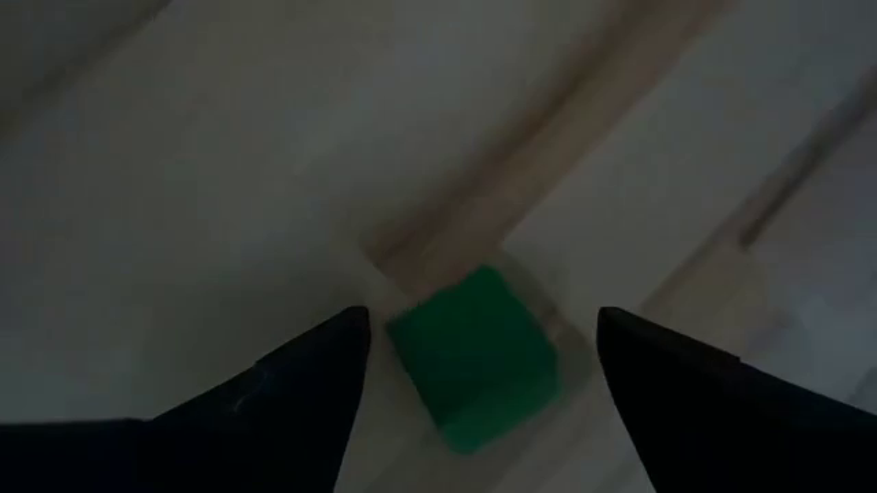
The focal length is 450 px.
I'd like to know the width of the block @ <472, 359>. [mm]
I'd estimate 33 mm.
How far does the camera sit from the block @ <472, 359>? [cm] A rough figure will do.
10 cm or so.
